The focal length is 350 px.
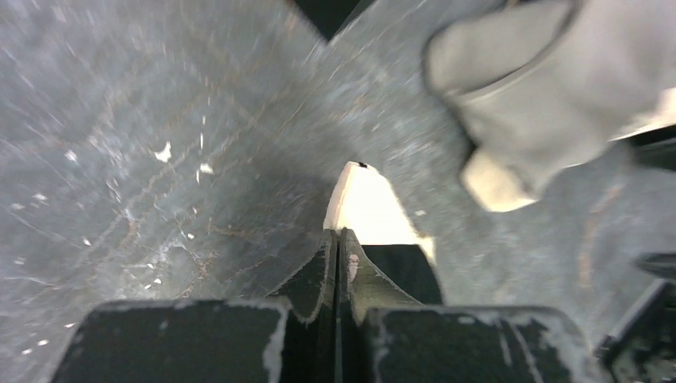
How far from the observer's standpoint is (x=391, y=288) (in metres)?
0.08

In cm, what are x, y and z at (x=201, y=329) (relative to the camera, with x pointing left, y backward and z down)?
(1.3, -3.2, 1.3)

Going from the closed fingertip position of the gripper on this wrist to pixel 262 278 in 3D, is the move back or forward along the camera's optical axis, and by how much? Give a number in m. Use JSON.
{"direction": "forward", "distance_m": 0.076}

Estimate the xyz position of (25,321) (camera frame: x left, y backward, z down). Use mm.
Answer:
(167, -180, 68)

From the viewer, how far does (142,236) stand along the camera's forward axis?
0.20 meters

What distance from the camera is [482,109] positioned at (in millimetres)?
253

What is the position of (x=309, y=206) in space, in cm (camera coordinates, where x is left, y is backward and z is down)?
(2.3, -23.7, 0.9)

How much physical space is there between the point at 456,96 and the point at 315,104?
0.11 metres

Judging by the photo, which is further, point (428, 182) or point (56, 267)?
point (428, 182)

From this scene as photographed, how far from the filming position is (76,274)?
7.41 inches

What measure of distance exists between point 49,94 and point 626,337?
524mm

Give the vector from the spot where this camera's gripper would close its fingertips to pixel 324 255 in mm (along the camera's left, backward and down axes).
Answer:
(4, 41, 1)

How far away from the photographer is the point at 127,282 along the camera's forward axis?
197mm

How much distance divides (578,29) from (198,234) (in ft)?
0.97

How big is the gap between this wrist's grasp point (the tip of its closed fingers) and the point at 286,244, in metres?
0.09

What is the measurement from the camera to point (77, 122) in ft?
0.62

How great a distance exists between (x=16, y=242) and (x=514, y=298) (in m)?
0.35

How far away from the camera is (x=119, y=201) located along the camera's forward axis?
196mm

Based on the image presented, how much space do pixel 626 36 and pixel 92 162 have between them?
0.38 m

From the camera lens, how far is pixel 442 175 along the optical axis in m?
0.28

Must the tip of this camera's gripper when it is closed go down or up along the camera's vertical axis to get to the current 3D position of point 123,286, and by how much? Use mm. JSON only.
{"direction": "down", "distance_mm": 36}

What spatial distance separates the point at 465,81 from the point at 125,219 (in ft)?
0.82

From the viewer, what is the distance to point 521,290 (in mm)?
308

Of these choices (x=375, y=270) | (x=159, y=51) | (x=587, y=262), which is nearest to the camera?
(x=375, y=270)

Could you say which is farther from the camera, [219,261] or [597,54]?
[597,54]

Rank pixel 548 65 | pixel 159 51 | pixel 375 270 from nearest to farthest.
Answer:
pixel 375 270, pixel 159 51, pixel 548 65

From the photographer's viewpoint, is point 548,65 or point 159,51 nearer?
point 159,51
